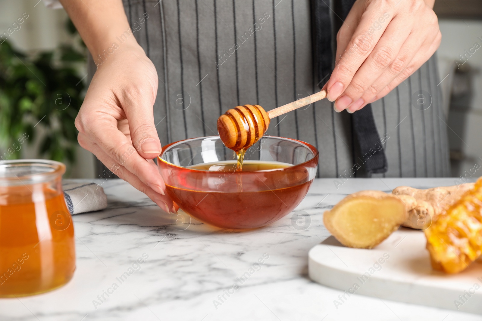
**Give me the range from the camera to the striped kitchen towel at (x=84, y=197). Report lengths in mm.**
It's about 628 mm away.

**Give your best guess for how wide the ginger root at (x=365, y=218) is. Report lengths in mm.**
About 44 mm, judging by the image.

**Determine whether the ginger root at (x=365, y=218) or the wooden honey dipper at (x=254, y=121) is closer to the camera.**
The ginger root is in front.

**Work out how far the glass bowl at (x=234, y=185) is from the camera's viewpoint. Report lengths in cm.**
Maybe 53.4 cm.

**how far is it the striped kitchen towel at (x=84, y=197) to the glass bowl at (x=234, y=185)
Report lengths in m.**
Close to 0.174 m.

